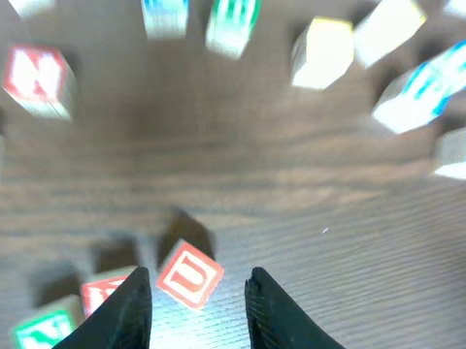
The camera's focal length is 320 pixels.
Operator: In photo terms, if a rope tied to the red-rimmed cube located at 40,79 is pulled rightwards, does the red-rimmed cube located at 40,79 move away from the centre or toward the centre?
Robot: Toward the centre
Operator: Suppose you tipped the photo onto its side so its top edge faced right. Which of the red-rimmed cube located at 40,79 or the block located at 192,274 would sit nearer the left edge?
Robot: The block
Operator: Seen from the camera, does reaching the red-rimmed cube located at 40,79 from its left put the hand between the block located at 192,274 and the red-rimmed cube located at 40,79?
Robot: No
